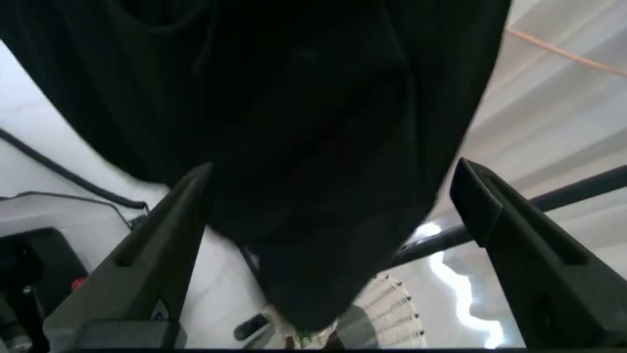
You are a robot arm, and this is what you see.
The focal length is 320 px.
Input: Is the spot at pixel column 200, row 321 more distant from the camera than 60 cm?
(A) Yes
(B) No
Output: (A) Yes
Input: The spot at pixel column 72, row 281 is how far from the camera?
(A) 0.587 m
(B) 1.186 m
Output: (A) 0.587 m
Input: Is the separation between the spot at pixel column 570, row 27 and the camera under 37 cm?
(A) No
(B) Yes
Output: (A) No
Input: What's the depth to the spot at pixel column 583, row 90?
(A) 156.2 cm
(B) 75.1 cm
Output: (B) 75.1 cm
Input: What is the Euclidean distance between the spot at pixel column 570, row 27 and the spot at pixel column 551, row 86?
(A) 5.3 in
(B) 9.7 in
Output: (A) 5.3 in
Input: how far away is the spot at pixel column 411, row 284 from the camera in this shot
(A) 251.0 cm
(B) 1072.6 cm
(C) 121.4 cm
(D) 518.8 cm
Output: (C) 121.4 cm
